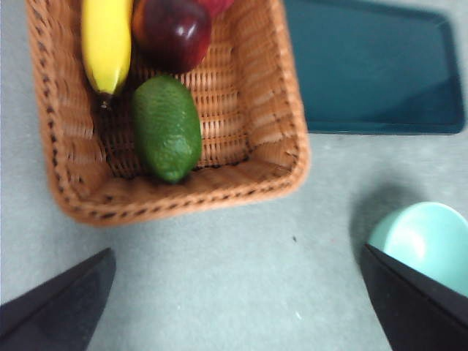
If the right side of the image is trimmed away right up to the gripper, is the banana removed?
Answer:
No.
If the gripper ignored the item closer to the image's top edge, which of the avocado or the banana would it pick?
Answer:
The avocado.
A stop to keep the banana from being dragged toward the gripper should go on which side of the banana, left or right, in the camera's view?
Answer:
Right.
